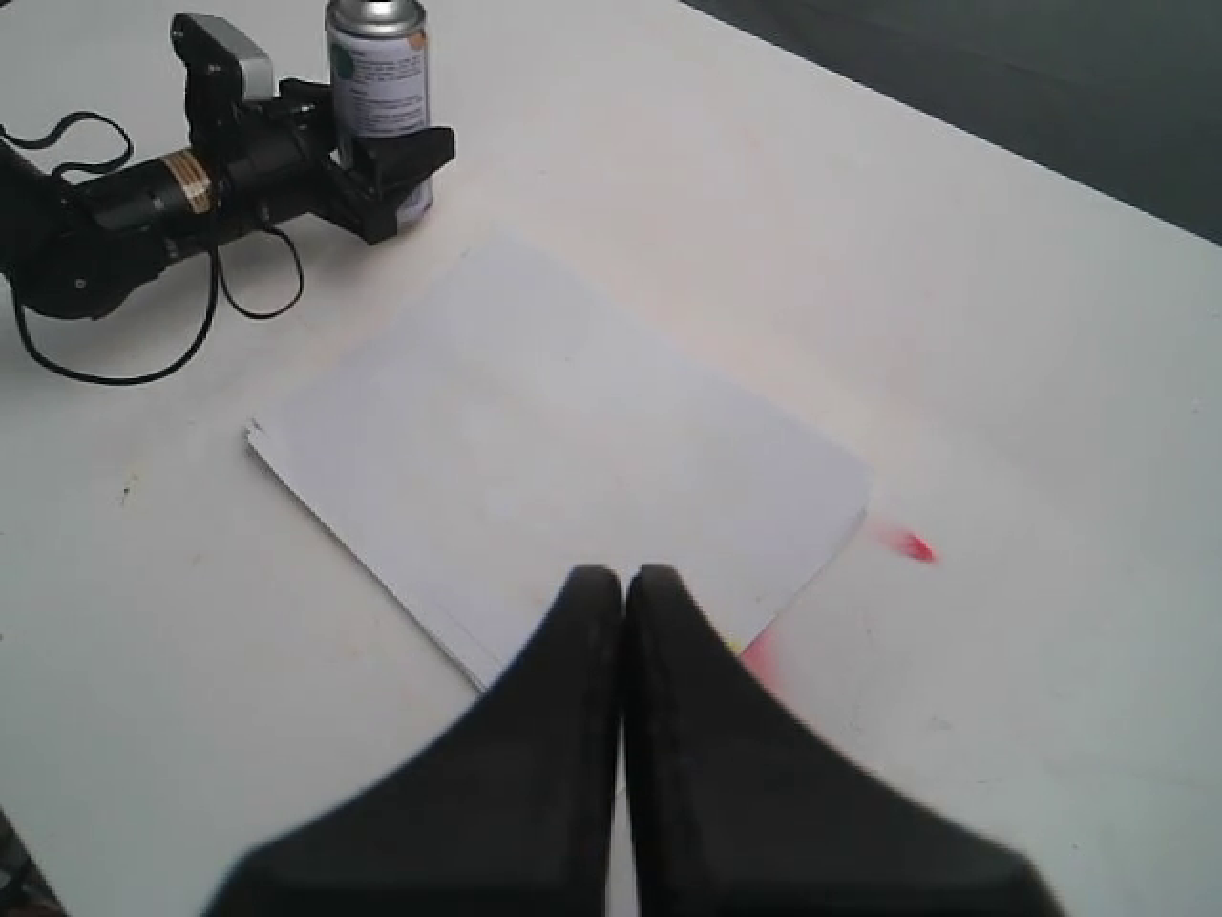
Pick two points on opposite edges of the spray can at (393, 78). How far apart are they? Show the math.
Physical size ≈ 5.6 cm
Endpoints: (332, 83), (428, 76)
Apparent size = √((428 - 332)² + (83 - 76)²) = 96 px
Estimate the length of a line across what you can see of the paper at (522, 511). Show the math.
Physical size ≈ 22.3 cm
Endpoints: (414, 615), (683, 358)
Apparent size = √((683 - 414)² + (615 - 358)²) = 372 px
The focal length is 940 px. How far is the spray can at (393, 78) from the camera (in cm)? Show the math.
Distance from the camera = focal length · physical size / apparent size = 940 · 5.6 / 96 = 54.8 cm
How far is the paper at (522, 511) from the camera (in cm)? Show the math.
Distance from the camera = focal length · physical size / apparent size = 940 · 22.3 / 372 = 56.3 cm
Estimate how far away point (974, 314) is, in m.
0.587
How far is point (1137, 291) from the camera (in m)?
0.584
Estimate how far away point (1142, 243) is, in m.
0.604
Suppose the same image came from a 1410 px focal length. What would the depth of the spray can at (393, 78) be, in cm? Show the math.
Distance from the camera = focal length · physical size / apparent size = 1410 · 5.6 / 96 = 82.2 cm
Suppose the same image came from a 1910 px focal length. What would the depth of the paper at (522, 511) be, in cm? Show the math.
Distance from the camera = focal length · physical size / apparent size = 1910 · 22.3 / 372 = 114.5 cm
